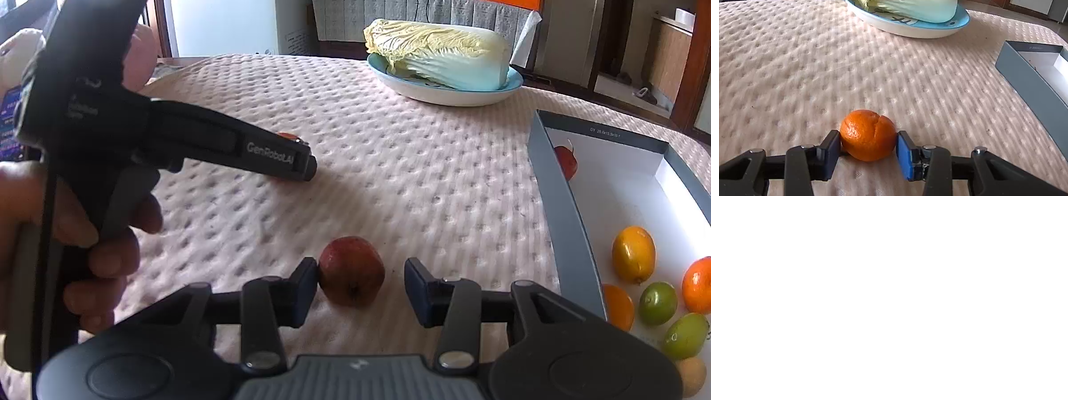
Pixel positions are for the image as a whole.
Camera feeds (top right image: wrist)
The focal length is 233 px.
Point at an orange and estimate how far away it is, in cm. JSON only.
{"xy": [868, 140], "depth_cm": 13.8}
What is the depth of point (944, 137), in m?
0.192
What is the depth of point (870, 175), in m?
0.156
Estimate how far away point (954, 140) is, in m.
0.188
